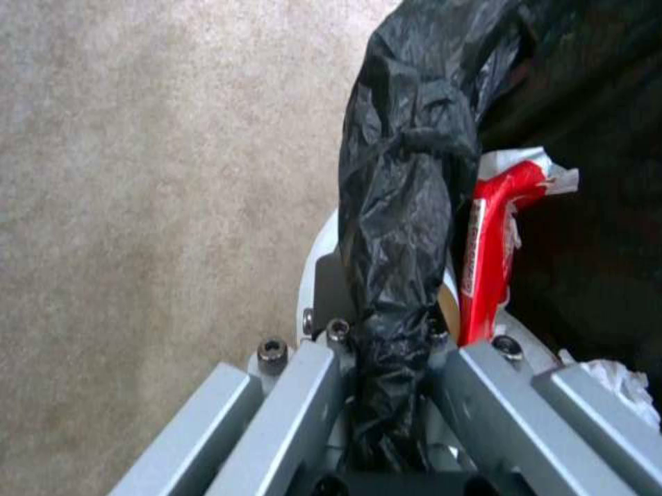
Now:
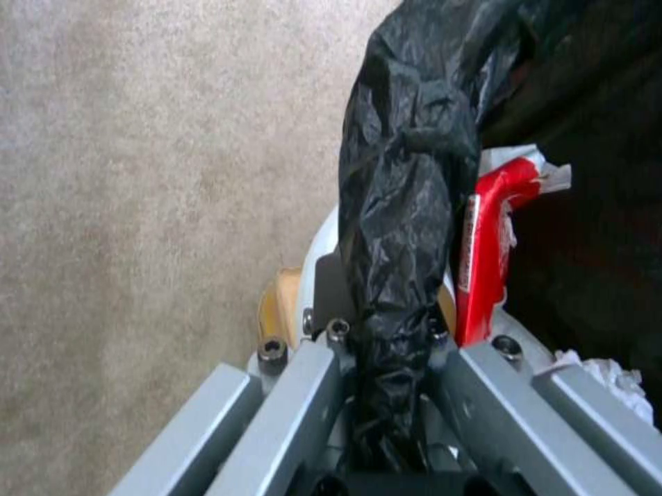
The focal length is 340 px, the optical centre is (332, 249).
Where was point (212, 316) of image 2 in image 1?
[248, 344]
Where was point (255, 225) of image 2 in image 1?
[295, 255]
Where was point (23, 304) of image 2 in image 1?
[71, 316]
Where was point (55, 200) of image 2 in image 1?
[107, 218]
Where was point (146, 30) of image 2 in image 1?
[200, 63]
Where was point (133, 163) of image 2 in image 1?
[181, 187]
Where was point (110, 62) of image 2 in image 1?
[166, 92]
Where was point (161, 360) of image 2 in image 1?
[196, 384]
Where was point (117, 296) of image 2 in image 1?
[158, 316]
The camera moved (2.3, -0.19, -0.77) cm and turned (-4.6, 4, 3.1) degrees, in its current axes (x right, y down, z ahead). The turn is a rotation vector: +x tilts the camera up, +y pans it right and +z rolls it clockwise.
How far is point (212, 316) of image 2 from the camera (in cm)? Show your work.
In image 1: (248, 344)
Lens distortion: small, but non-square pixels can throw off triangulation
Estimated depth ≈ 45.0 cm
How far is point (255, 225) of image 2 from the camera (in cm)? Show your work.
In image 1: (295, 255)
Lens distortion: small
Corrected for the turn = (295, 255) rotated by (4.6, -4, -3.1) degrees = (270, 230)
Shift in x = 270 − 255 = 15 px
Pixels from centre = 270 − 332 = -62 px
Depth = (focal length × move right − pixels from centre × move ahead) ÷ shift = (340 × 2.3 − (-62) × (-0.77)) ÷ 15 = (782 − 47.74) ÷ 15 = 734.26 ÷ 15 = 49.0 cm
